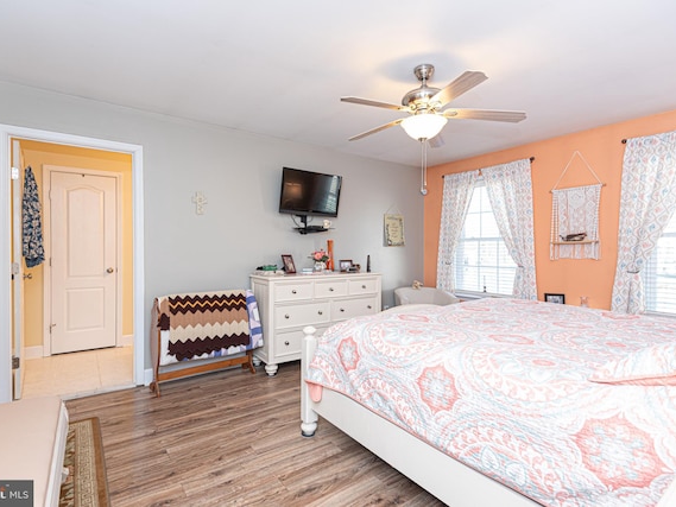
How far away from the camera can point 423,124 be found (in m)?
2.29

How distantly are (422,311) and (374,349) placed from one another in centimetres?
72

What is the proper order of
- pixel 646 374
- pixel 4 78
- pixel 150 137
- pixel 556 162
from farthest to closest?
pixel 556 162
pixel 150 137
pixel 4 78
pixel 646 374

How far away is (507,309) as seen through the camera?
2.60 metres

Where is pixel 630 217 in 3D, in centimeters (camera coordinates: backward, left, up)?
(-342, -271, 33)

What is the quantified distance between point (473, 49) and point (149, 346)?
3.46 metres

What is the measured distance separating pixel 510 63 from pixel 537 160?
6.72 ft

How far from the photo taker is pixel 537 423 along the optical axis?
1.22 meters

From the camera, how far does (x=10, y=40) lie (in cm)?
213

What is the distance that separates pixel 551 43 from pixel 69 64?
3075 millimetres

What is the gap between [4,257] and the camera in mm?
2639

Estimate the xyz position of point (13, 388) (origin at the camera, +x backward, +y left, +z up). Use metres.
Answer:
(-2.84, 2.58, -1.07)

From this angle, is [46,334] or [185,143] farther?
[46,334]

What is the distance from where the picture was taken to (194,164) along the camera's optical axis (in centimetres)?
350

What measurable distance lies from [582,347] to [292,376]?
251 cm

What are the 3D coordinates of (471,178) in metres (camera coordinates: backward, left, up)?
(-4.77, -1.73, 0.98)

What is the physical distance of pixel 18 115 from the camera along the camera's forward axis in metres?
2.70

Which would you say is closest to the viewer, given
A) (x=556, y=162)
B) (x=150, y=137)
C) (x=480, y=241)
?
(x=150, y=137)

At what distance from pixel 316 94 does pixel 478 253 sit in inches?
120

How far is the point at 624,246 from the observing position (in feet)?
11.3

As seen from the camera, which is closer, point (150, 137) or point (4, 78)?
point (4, 78)

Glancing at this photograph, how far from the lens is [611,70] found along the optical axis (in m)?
2.51

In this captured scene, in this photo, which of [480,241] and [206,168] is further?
[480,241]
